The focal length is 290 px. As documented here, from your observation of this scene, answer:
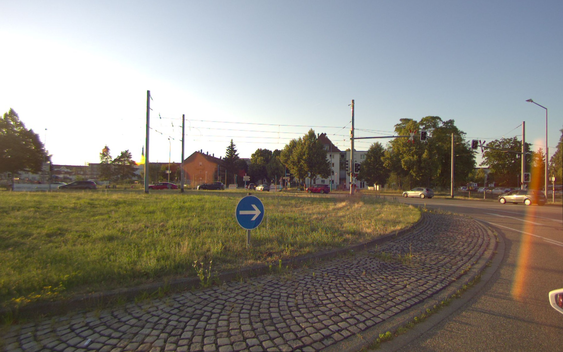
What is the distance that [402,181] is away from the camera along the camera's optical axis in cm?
6232

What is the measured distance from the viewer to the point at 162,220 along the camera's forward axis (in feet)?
25.2

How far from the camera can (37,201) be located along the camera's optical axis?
11.0m

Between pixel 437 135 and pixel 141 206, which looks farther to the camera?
pixel 437 135

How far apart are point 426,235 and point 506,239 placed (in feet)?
7.40

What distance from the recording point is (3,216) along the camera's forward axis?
7.99 m

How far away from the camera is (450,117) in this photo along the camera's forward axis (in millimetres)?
51573

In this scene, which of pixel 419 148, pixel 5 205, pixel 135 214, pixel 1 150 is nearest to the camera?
pixel 135 214

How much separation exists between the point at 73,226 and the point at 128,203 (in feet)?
17.2

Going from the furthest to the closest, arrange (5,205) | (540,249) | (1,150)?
(1,150) → (5,205) → (540,249)

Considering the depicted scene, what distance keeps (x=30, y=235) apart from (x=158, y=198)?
8.20 m

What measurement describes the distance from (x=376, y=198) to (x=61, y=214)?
1656cm

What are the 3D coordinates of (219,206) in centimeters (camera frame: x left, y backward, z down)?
(246, -1115, 107)

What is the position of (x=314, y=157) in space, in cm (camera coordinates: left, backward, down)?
(-603, -5666, -399)

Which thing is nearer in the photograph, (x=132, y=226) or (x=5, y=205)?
(x=132, y=226)

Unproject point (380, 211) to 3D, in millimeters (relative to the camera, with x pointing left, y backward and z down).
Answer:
(-4082, -12132, 1326)

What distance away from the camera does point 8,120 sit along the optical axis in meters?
55.1

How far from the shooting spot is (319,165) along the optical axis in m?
55.7

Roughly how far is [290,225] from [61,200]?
10.2 meters

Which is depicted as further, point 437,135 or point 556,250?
point 437,135

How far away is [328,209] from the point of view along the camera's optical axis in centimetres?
1240

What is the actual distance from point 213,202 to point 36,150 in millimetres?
65542

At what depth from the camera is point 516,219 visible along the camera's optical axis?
39.8 ft
